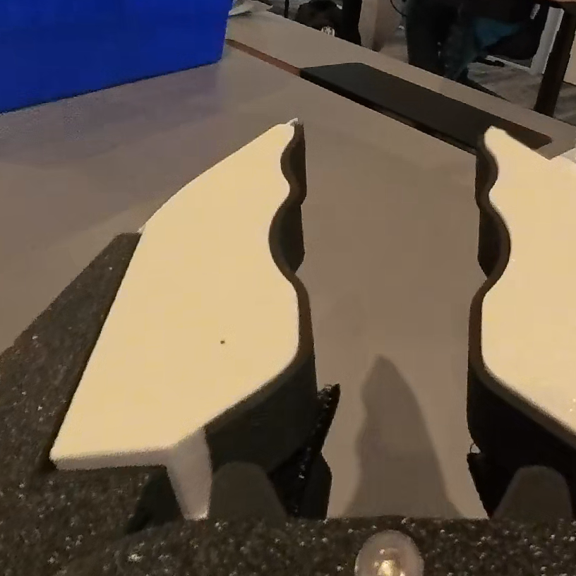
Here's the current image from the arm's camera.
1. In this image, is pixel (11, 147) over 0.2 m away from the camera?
Yes
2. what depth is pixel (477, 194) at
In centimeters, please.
10.9 cm
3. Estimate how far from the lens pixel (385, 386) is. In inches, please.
8.9 in
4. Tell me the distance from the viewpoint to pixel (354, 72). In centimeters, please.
58.5 cm
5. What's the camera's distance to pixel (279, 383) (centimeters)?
7.3 cm
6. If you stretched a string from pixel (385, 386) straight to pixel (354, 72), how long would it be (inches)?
17.7 in
